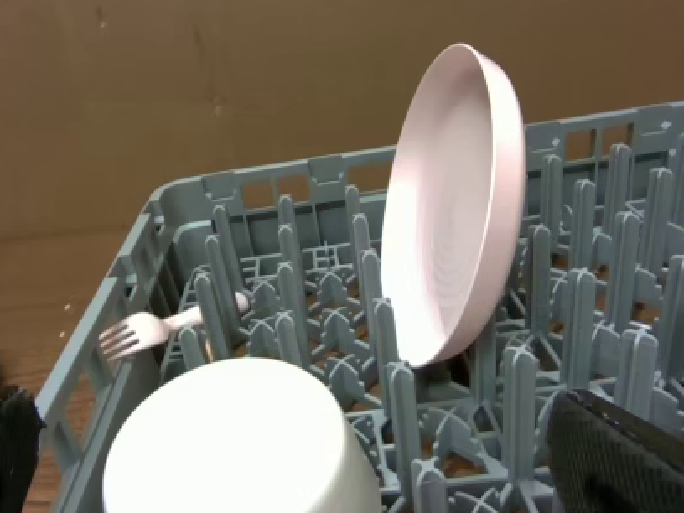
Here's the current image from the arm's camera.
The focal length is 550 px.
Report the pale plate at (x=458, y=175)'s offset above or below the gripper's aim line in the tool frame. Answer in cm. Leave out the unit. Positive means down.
4.5

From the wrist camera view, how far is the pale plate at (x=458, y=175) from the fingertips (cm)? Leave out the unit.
27.1

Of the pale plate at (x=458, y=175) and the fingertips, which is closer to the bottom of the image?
the fingertips

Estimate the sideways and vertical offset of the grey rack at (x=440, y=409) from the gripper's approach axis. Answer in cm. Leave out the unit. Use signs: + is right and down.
(7.9, 14.4)

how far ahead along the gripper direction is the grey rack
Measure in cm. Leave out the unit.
15.1

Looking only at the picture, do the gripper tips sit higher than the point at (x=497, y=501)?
yes

